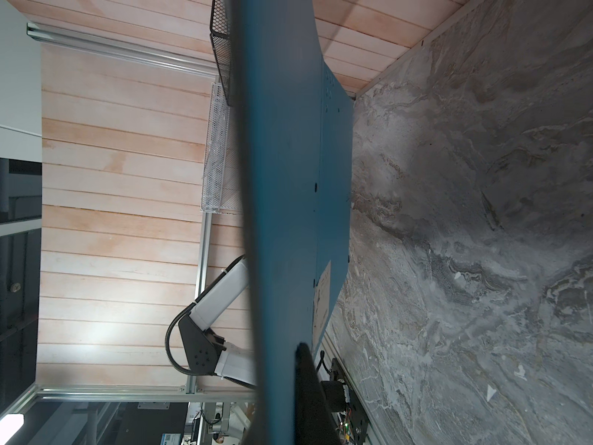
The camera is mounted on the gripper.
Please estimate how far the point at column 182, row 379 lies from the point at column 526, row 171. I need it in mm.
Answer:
Somewhere around 1052mm.
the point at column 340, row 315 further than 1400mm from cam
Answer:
No
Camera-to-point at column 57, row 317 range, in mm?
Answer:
I'd say 769mm.
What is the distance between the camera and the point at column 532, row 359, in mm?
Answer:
About 271mm from the camera.
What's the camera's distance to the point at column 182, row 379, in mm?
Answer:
Estimated at 871mm.
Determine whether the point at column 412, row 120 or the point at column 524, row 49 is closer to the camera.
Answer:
The point at column 524, row 49 is closer to the camera.
